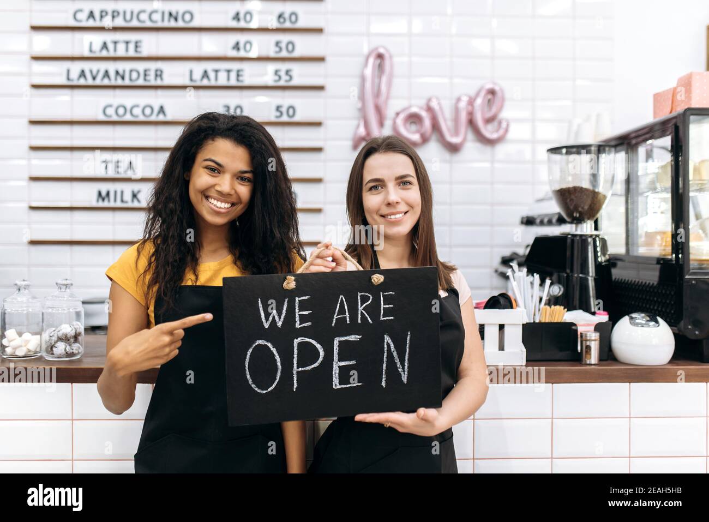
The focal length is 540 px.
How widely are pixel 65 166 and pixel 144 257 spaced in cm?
216

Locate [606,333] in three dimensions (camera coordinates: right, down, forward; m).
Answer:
(0.79, 0.23, 1.71)

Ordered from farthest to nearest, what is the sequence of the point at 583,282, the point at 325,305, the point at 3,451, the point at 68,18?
the point at 68,18
the point at 583,282
the point at 3,451
the point at 325,305

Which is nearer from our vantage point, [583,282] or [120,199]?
[583,282]

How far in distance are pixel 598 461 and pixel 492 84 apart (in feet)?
7.14

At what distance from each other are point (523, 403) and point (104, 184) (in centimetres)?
256

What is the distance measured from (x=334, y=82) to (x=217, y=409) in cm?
229

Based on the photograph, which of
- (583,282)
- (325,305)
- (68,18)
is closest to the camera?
(325,305)

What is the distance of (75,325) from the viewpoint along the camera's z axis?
1.65 meters

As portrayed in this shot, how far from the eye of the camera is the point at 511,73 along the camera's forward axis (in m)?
3.16

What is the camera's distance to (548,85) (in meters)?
3.18

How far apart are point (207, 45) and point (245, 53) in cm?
22

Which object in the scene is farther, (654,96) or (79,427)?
(654,96)

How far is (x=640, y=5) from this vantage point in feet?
10.3

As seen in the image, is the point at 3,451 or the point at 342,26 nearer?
the point at 3,451

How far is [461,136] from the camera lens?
3090 mm

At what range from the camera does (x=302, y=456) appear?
4.48 feet

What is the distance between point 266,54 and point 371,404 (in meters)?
2.46

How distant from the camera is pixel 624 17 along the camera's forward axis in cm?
316

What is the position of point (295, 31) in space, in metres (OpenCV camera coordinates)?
(-0.34, -1.30, 3.08)

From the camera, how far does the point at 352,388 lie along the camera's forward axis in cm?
119

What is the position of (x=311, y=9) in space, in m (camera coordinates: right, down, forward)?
(-0.25, -1.43, 3.09)

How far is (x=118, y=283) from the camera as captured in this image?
1.28 meters
